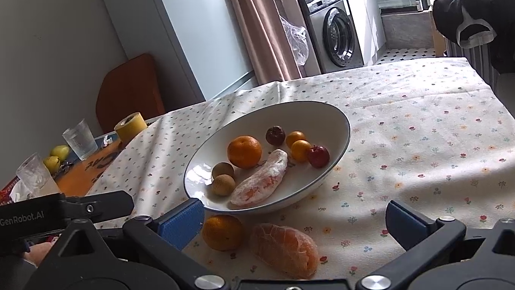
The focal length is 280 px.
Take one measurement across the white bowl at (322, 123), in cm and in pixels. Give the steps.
Actual size ~ 20.0 cm
Edges: (186, 191), (350, 127)
Size in pixels = sqrt((350 - 186)**2 + (191 - 127)**2) = 176 px
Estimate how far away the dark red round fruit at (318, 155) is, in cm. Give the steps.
Actual size ~ 2.6 cm
Edges: (315, 145), (322, 167)
Size in pixels = sqrt((322 - 315)**2 + (167 - 145)**2) = 23 px
Depth = focal length * actual size / size in pixels = 280 * 2.6 / 23 = 31.7 cm
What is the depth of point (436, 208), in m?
0.23
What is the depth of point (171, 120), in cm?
64.3
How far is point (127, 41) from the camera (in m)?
1.23
